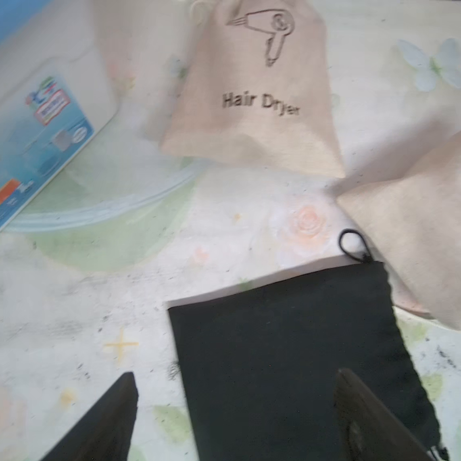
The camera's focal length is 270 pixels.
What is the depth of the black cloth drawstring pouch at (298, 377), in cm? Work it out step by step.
Physical size ~ 24.5 cm
Endpoints: (188, 405), (407, 351)
Size in the image = sqrt((407 - 188)**2 + (405 - 351)**2) = 226 px
Distance = focal length * physical size / size in the image = 270 * 24.5 / 226 = 29.3 cm
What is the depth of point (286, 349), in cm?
29.2
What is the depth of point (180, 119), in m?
0.28
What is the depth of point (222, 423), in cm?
27.4
